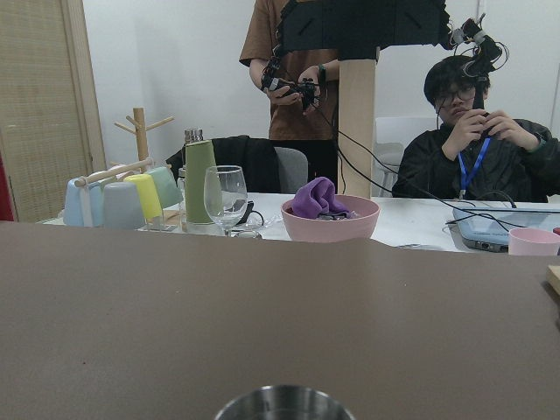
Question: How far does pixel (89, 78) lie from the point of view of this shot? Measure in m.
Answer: 2.052

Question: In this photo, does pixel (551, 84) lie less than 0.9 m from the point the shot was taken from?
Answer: no

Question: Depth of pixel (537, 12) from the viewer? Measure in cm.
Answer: 210.0

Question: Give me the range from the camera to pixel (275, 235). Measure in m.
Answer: 0.930

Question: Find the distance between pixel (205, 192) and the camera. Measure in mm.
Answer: 688

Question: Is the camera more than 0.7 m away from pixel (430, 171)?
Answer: yes

